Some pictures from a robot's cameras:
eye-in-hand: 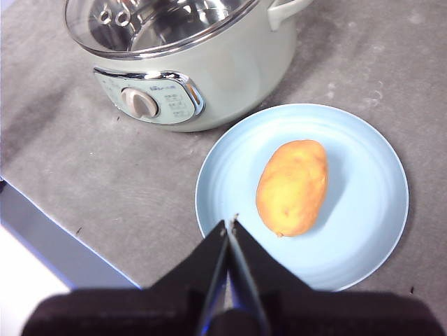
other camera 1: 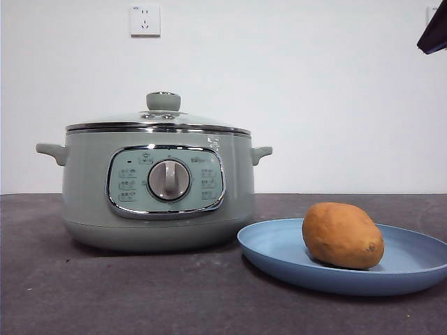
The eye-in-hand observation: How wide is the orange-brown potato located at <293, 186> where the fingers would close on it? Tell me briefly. I'd say 0.06 m.
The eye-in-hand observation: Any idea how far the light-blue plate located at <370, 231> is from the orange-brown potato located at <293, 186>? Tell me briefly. Roughly 0.09 m in a straight line.
